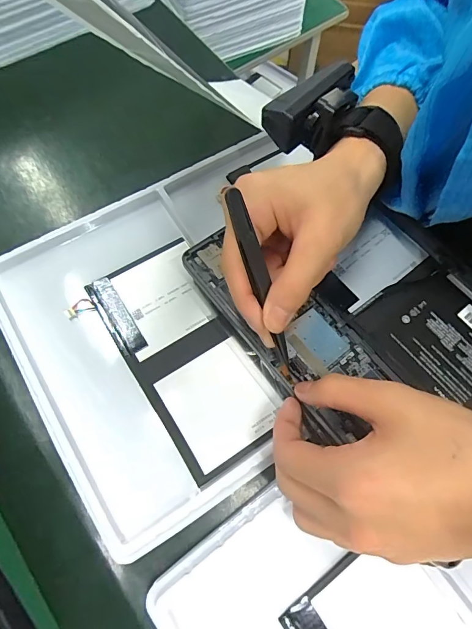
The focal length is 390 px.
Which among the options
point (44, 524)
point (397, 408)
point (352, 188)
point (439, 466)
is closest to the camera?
point (439, 466)

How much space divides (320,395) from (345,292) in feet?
0.30

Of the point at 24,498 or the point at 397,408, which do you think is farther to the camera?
the point at 24,498

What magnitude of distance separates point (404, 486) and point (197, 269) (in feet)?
0.61

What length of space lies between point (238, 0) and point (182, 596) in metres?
0.81

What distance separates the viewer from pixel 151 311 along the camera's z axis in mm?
305

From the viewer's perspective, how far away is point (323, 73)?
0.27 metres

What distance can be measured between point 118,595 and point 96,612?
0.051ft

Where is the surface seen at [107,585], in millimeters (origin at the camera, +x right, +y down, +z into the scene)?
(-84, 177, 252)

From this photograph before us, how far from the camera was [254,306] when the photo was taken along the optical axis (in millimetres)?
228

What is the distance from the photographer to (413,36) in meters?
0.28

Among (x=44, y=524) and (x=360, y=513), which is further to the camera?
(x=44, y=524)

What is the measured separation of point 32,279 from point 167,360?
5.02 inches

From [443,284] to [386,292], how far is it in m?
0.04

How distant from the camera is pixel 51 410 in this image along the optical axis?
276 mm

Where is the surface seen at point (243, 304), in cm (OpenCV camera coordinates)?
(0.4, -0.6, 22.8)

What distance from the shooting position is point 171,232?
1.087ft

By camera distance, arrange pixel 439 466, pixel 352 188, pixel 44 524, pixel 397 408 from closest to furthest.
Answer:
pixel 439 466, pixel 397 408, pixel 352 188, pixel 44 524

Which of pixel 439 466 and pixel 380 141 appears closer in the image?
pixel 439 466

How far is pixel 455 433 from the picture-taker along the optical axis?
0.18m

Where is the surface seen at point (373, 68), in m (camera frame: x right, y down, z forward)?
(0.106, -0.191, 0.299)

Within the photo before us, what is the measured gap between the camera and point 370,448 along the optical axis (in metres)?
0.18

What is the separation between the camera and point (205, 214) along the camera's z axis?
341 mm
